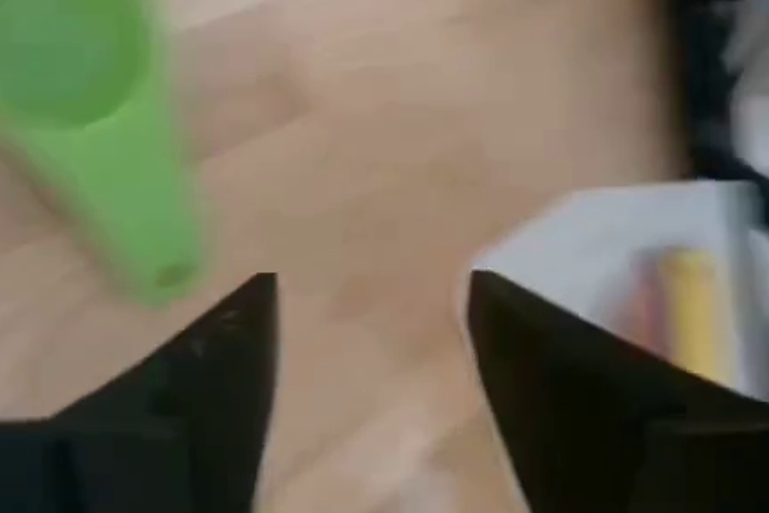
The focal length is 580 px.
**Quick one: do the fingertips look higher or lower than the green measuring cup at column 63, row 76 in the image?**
In the image, the fingertips appear lower than the green measuring cup at column 63, row 76.

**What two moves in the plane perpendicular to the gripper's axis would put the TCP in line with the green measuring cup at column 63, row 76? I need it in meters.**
In the gripper's own frame, pointing the fingers straight at the green measuring cup at column 63, row 76 calls for a shift of 0.091 m left and 0.030 m up.

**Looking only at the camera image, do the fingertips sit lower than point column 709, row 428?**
No.

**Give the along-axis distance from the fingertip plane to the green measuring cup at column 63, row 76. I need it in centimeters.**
Approx. 8.8 cm.

